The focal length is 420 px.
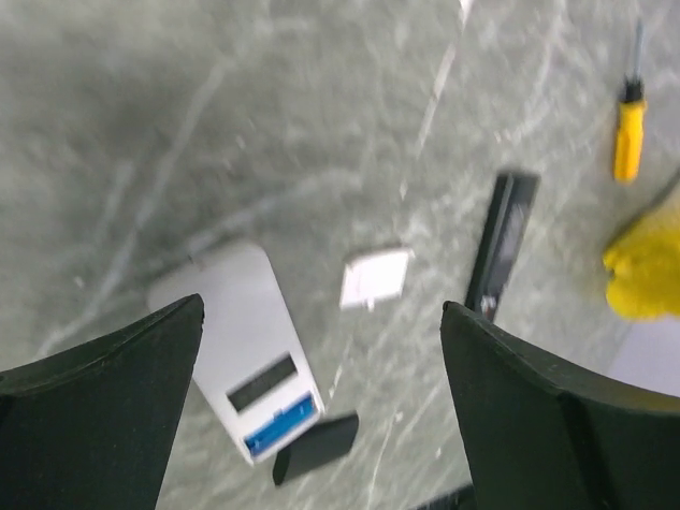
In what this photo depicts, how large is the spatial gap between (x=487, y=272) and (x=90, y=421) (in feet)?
0.921

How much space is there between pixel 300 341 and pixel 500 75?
20.2 centimetres

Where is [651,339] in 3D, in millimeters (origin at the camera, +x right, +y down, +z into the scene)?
(495, 135, 662)

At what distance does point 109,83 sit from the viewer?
0.143 metres

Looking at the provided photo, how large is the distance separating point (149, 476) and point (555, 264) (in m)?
0.397

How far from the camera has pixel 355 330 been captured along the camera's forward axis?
268 mm

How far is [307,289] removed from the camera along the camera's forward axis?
0.232 metres

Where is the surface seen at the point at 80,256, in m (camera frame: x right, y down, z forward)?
(-0.099, 0.000, 0.159)

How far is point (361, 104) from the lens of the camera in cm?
20.7

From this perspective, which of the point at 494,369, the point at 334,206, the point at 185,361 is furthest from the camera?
the point at 334,206

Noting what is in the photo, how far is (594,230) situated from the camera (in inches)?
16.86

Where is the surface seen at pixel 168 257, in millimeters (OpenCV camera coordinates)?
(-74, 1, 179)

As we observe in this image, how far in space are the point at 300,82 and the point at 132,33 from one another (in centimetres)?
6.8

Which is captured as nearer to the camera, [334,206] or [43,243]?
[43,243]

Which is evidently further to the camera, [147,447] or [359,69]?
[359,69]

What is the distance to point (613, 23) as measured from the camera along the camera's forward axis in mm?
307

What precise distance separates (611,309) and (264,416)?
52.6 cm

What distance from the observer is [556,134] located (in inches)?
12.58

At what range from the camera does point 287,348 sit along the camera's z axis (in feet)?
0.705

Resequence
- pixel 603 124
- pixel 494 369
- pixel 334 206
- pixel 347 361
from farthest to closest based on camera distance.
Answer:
1. pixel 603 124
2. pixel 347 361
3. pixel 334 206
4. pixel 494 369

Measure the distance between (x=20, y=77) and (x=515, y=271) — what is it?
34.8 centimetres

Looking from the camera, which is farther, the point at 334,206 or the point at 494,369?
the point at 334,206

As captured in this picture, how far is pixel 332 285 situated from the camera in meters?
0.241
